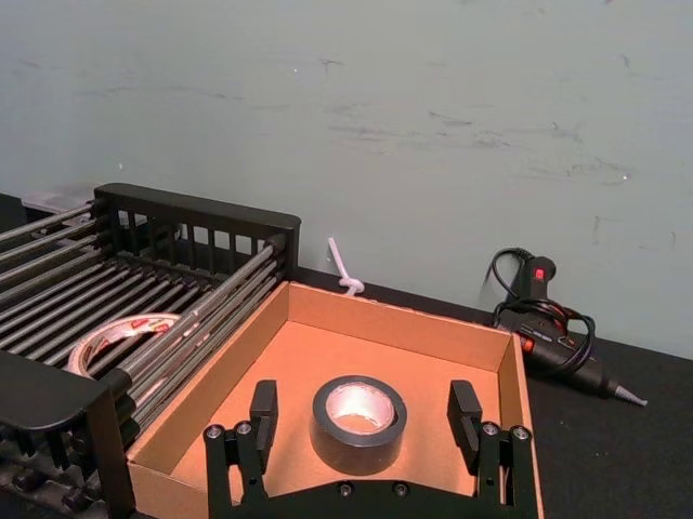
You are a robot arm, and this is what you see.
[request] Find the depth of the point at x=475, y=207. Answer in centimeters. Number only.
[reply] 40.9
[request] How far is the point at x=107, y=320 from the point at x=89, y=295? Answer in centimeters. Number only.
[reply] 5.0
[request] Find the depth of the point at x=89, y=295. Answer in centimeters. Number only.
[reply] 38.1
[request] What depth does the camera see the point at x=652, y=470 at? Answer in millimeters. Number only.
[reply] 273
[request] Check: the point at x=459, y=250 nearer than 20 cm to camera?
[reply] no
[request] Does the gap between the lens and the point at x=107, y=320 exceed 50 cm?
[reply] no
